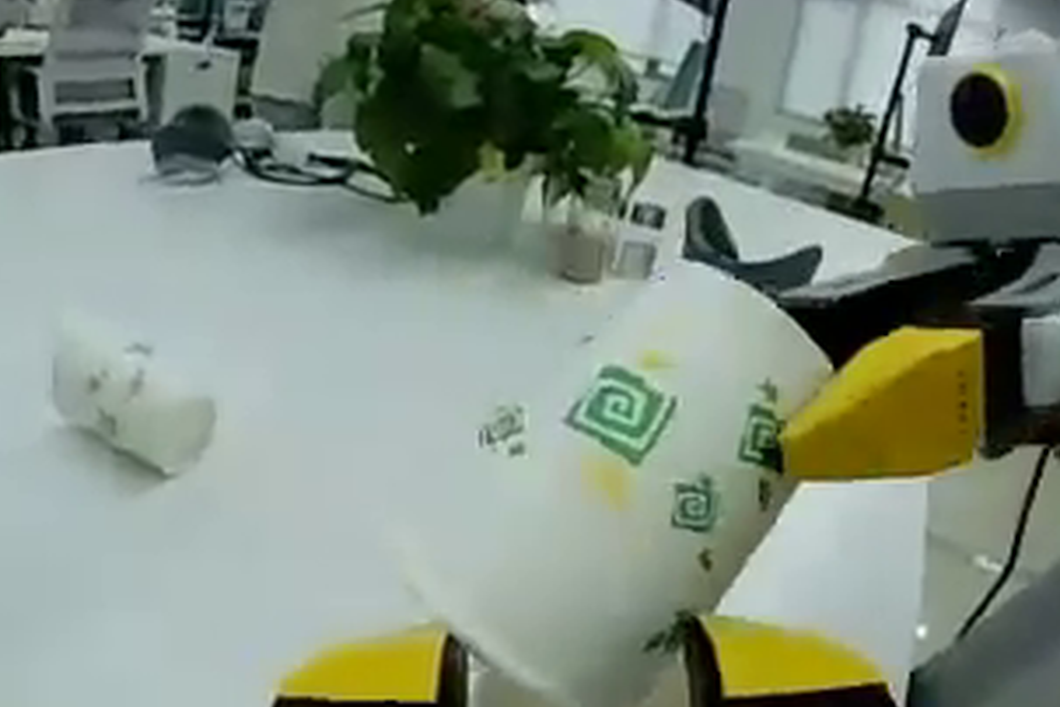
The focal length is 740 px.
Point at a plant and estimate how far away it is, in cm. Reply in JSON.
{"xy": [463, 89], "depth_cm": 74.3}
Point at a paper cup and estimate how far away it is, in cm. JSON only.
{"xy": [610, 498], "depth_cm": 11.5}
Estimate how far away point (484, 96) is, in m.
0.772
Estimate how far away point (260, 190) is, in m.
0.952
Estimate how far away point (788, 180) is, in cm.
379.9
